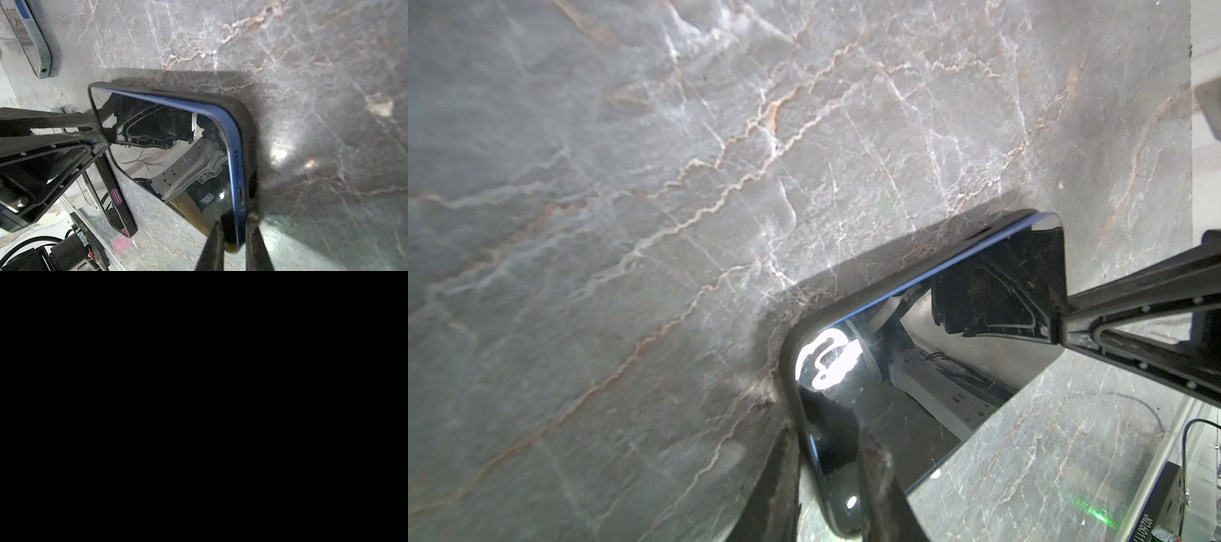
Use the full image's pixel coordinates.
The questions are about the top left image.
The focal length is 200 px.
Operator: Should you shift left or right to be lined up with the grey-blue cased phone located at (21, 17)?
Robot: Left
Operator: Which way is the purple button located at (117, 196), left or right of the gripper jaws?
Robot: Left
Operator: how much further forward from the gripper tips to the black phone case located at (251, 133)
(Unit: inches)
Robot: About 0.5 in
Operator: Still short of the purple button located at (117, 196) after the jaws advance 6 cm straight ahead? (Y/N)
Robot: Y
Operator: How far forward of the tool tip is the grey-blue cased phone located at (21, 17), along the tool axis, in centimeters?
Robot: About 18.2 cm
